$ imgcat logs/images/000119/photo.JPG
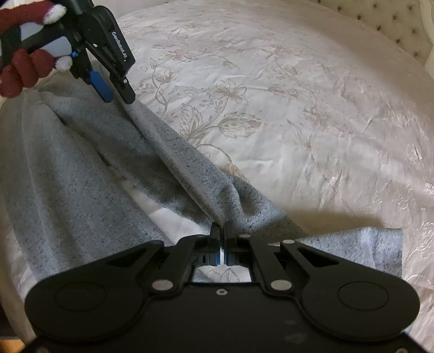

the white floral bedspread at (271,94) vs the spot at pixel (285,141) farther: The white floral bedspread at (271,94)
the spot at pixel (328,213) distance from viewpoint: 0.200 metres
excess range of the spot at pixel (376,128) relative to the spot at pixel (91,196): 0.105 metres
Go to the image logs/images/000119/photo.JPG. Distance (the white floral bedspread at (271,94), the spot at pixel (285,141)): 0.093 metres
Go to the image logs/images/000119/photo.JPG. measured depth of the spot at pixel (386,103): 0.334 metres
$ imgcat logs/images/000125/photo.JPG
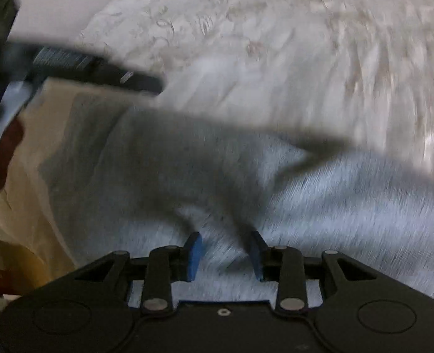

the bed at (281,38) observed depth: 0.184 metres
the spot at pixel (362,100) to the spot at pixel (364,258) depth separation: 0.036 metres
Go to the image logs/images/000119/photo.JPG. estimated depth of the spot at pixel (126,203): 0.174 metres
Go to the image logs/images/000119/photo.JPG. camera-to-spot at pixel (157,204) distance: 0.190 metres
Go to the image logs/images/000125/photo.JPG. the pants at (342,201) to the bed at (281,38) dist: 0.158 metres
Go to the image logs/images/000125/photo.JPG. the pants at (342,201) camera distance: 0.119 metres
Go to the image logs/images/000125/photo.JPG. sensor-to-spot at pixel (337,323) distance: 0.043 metres
